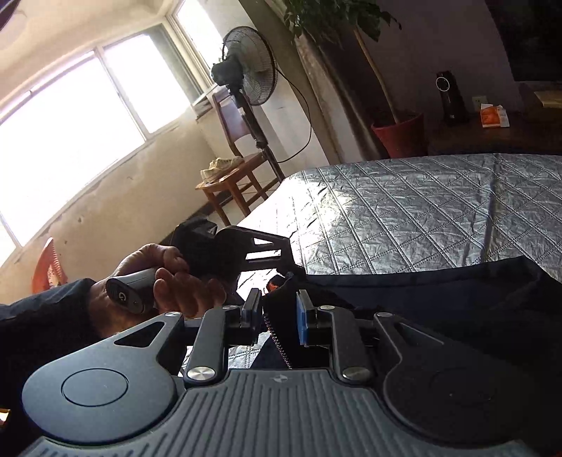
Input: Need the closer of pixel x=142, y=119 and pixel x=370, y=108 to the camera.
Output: pixel x=370, y=108
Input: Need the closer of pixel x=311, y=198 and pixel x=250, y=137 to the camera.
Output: pixel x=311, y=198
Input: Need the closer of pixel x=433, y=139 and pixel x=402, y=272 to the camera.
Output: pixel x=402, y=272
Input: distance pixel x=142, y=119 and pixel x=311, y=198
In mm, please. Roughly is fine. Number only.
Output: 2288
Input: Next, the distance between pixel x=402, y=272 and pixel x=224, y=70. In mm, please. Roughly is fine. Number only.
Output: 1132
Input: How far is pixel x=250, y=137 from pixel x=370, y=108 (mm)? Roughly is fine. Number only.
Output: 785
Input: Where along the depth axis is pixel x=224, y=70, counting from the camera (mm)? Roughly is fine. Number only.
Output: 1006
